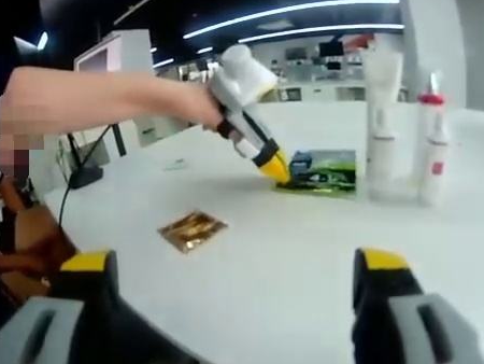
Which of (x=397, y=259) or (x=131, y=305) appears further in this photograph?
(x=131, y=305)

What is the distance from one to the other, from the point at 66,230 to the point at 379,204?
1.483 feet

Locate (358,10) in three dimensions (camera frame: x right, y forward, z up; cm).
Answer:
(250.3, 317.9, 344.0)

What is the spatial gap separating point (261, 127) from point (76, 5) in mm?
4040

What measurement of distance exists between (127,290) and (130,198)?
0.21 meters

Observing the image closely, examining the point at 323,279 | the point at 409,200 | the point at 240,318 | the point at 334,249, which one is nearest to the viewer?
the point at 240,318

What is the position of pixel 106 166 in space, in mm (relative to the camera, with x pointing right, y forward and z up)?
(-371, 541, 34)

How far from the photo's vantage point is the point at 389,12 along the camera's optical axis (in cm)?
293.3

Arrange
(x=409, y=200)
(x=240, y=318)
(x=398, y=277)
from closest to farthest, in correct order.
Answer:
(x=398, y=277) → (x=240, y=318) → (x=409, y=200)

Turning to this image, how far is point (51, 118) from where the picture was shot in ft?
0.62

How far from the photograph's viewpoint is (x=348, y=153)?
1.269 feet

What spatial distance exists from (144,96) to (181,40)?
5354mm

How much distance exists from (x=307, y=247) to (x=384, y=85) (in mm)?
219

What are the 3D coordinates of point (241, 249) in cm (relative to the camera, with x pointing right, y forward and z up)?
(0.0, 22.3, -6.9)

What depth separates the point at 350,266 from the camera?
17.6cm

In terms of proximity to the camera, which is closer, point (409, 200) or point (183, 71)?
point (409, 200)

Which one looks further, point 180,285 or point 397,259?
point 180,285

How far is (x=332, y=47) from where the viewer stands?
385.9cm

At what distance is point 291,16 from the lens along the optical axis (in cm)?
373.2

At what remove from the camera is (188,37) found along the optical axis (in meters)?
4.35

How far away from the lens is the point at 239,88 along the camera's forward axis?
0.853 feet

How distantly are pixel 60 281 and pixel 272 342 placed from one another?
5.27 inches

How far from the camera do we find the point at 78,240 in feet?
0.81
